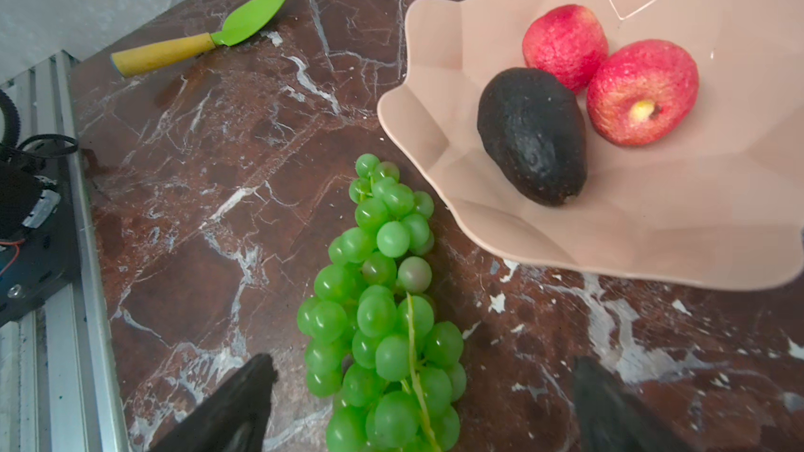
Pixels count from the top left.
Tap the apple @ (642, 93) on its side farthest from the marble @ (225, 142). Does it scoot left or right as the camera sees it? Format: JSON

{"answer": "left"}

Which way should the camera turn, right or left, for the fruit bowl @ (692, 209) to leave the frame before whatever is at the centre of the current view does? Format: JSON

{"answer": "left"}

After rotating the image 180 degrees, does the marble appear to the left of the apple? Format: JSON

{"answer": "no"}

Suppose someone insists the apple is not farther from the camera than the marble. Are they right or wrong? Format: JSON

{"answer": "right"}

Which side, left or right, should the arm veer to avoid clipping the fruit bowl @ (692, 209)? Format: JSON

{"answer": "left"}

